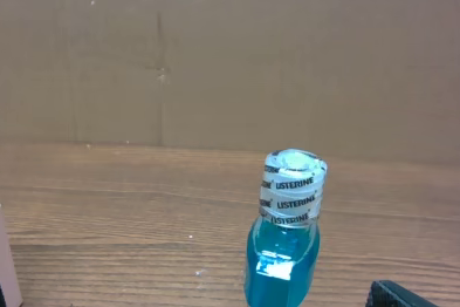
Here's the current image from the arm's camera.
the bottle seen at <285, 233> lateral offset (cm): right: 5
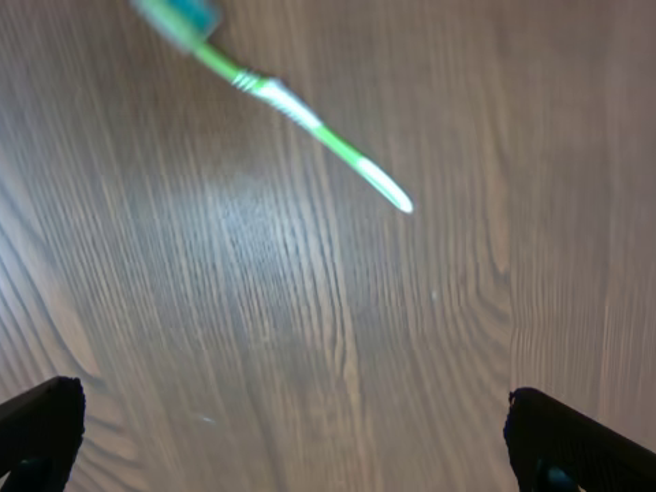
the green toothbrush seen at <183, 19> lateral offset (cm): left: 5
